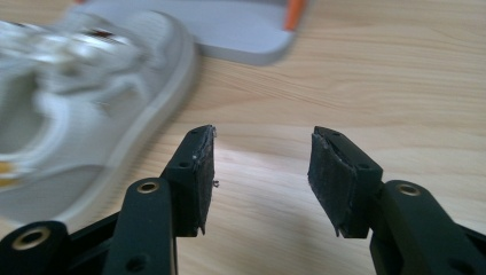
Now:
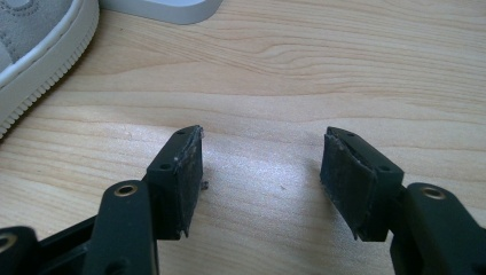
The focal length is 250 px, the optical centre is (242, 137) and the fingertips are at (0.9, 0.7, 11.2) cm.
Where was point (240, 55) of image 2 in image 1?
[311, 91]
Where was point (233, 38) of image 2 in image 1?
[304, 76]
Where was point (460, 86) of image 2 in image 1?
out of view
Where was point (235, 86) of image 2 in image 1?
[308, 118]
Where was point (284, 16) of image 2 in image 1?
[349, 55]
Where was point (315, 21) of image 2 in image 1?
[378, 58]
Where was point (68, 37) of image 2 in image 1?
[181, 83]
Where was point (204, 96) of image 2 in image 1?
[283, 127]
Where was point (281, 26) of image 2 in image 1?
[346, 64]
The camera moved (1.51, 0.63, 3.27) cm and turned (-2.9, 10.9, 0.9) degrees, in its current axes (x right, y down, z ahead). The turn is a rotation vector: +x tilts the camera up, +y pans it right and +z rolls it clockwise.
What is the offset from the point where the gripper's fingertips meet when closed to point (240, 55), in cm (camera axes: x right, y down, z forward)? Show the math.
Same point in image 1: (311, 91)
Lens distortion: small
Corrected for the turn = (311, 91) rotated by (2.9, -10.9, -0.9) degrees = (261, 79)
Parallax in y = 79 − 55 = 24 px
Pixels from centre = 79 − 137 = -58 px
Depth = (focal length × move down − pixels from centre × move ahead) / parallax = (250 × 0.63 − (-58) × 3.27) / 24 = (157.5 − (-189.66)) / 24 = 347.16 / 24 = 14.5 cm
Right of the camera = (x − centre x) × depth / focal length = (240 − 242) × 14.5 / 250 = -0.1 cm
Down from the camera = (y − centre y) × depth / focal length = (55 − 137) × 14.5 / 250 = -4.8 cm
Offset = (right, down, depth) − fingertips = (-0.1, -4.8, 14.5) − (0.9, 0.7, 11.2) = (-1.0, -5.5, 3.3) cm
Between the fingers? no
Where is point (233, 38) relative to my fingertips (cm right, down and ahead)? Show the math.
Same point in image 1: (304, 76)
Lens distortion: small
Corrected for the turn = (304, 76) rotated by (2.9, -10.9, -0.9) degrees = (255, 64)
Parallax in y = 64 − 38 = 26 px
Pixels from centre = 64 − 137 = -73 px
Depth = (focal length × move down − pixels from centre × move ahead) / parallax = (250 × 0.63 − (-73) × 3.27) / 26 = (157.5 − (-238.71)) / 26 = 396.21 / 26 = 15.2 cm
Right of the camera = (x − centre x) × depth / focal length = (233 − 242) × 15.2 / 250 = -0.5 cm
Down from the camera = (y − centre y) × depth / focal length = (38 − 137) × 15.2 / 250 = -6.0 cm
Offset = (right, down, depth) − fingertips = (-0.5, -6.0, 15.2) − (0.9, 0.7, 11.2) = (-1.4, -6.7, 4.0) cm
Between the fingers? no
